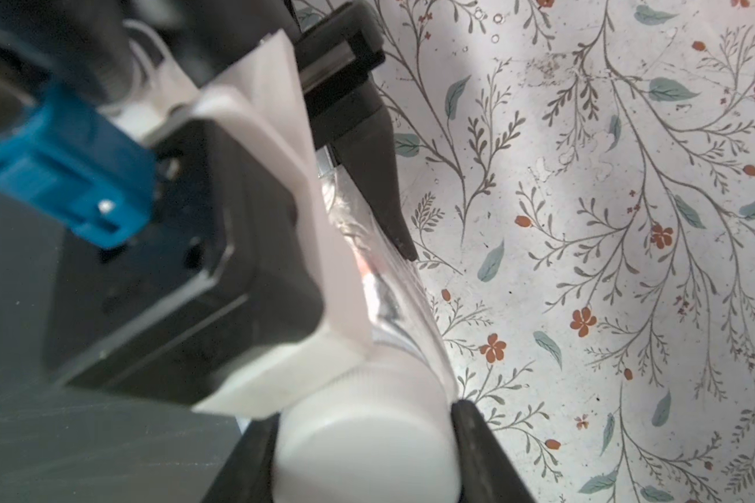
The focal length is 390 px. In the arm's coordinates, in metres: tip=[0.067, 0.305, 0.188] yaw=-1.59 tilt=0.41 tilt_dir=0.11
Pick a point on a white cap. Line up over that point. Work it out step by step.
White cap: at (365, 474)
Where the gripper would land: (369, 427)
Gap right in the image ≈ 0.001 m
Gap up in the image ≈ 0.005 m (as if seen from straight overhead; perspective puts the point's pixel below the landing spot)
Image right, in the arm's axes = (cos(yaw), sin(yaw)) = (cos(-1.59), sin(-1.59)) = (-0.019, -1.000)
Image up, in the arm's axes = (-sin(yaw), cos(yaw)) = (1.000, -0.019)
Move = gap right * image right + gap up * image up = 0.001 * (-0.019, -1.000) + 0.005 * (1.000, -0.019) = (0.005, -0.001) m
Goal = tip + move = (0.067, 0.305) + (0.005, -0.001) = (0.072, 0.304) m
Distance to move = sqrt(0.005^2 + (-0.001)^2) = 0.005 m
Lined up to begin with (within 0.02 m)? 0.005 < 0.02, so yes
